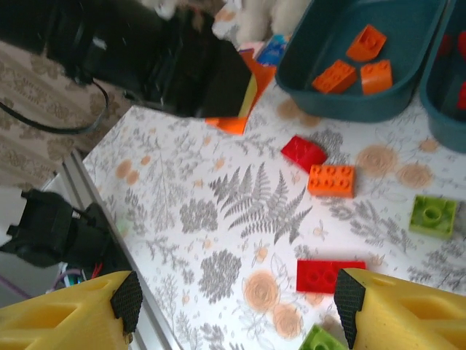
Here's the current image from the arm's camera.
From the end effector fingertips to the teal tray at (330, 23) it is 43.9 cm.
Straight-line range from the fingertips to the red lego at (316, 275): 20.4 cm.
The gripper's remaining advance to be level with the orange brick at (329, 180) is 20.9 cm.
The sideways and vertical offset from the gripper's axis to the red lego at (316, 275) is 7.8 cm to the right and 13.1 cm down.
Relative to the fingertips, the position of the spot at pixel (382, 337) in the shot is lower.
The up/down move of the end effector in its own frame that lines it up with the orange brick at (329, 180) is 6.5 cm down.
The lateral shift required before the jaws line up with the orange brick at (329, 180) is 10.4 cm to the right.
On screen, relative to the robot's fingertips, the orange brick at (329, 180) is higher.
